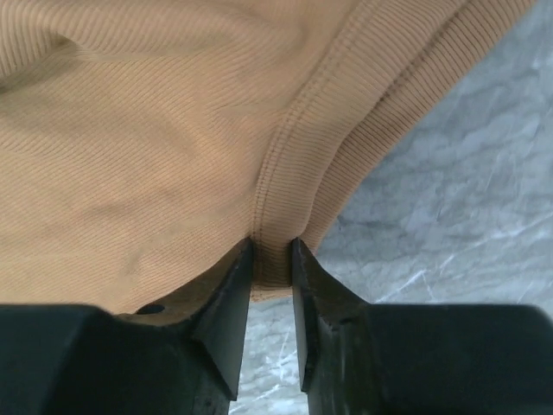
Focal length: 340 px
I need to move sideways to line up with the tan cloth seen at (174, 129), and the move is 0.04 m to the left.
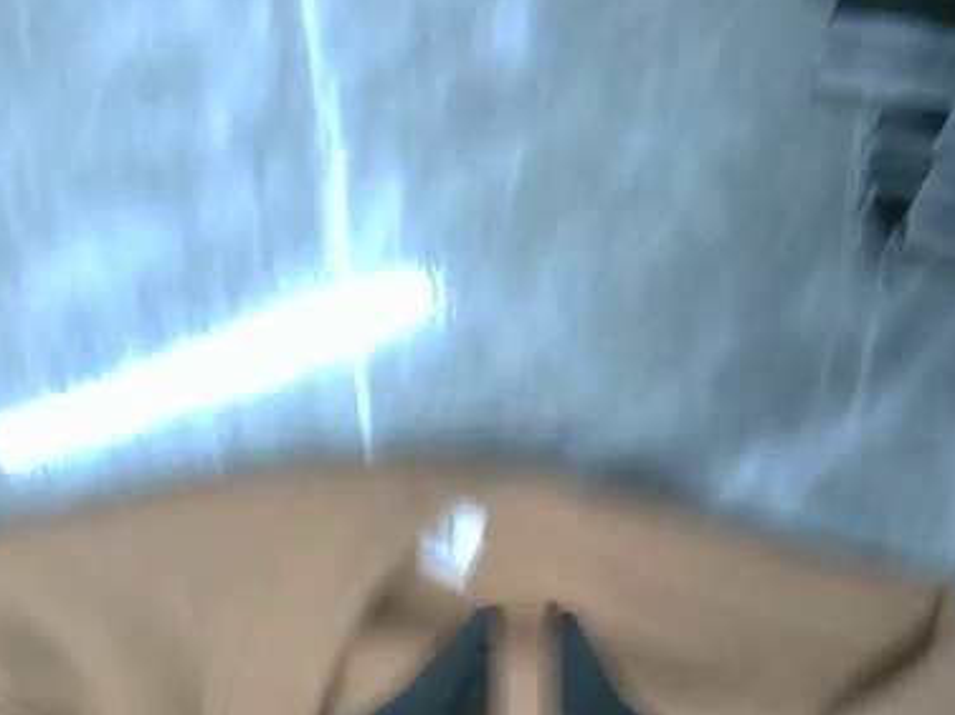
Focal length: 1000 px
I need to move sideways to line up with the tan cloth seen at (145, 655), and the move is 0.08 m to the left.
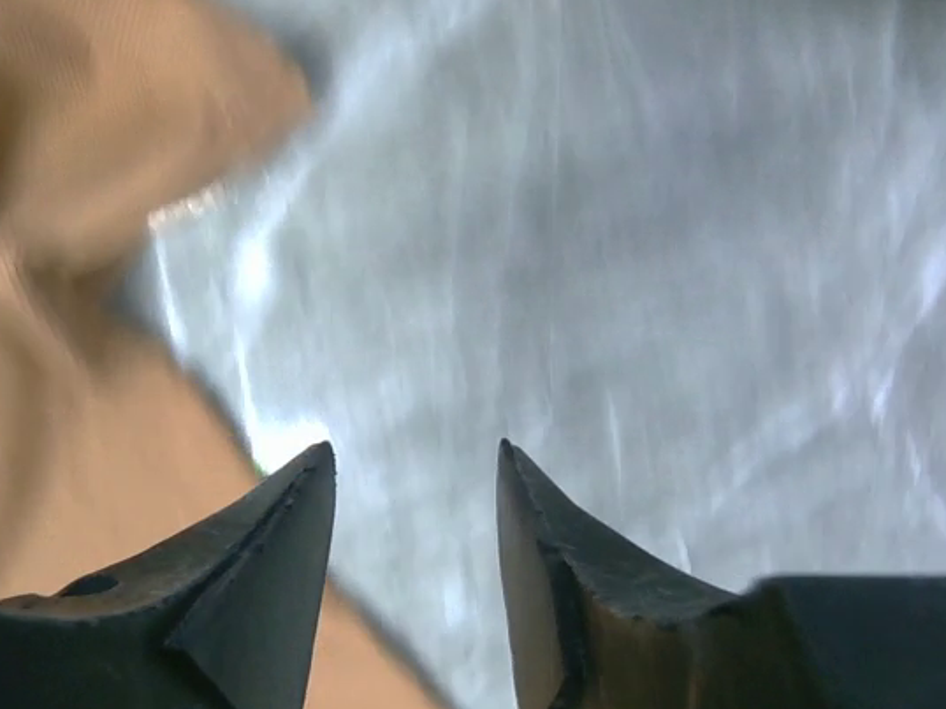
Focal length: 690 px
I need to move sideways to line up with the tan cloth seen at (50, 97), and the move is 0.10 m to the left.
